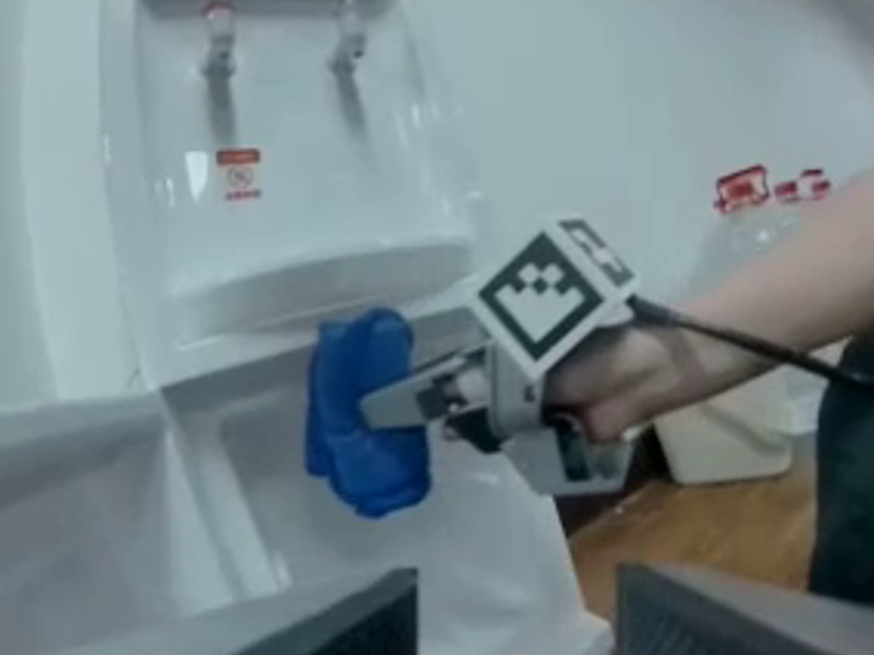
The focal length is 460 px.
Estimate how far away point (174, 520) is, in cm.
25.6
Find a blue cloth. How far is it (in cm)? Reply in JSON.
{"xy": [378, 474], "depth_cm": 31.8}
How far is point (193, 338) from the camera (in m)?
0.275
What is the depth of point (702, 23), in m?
1.259
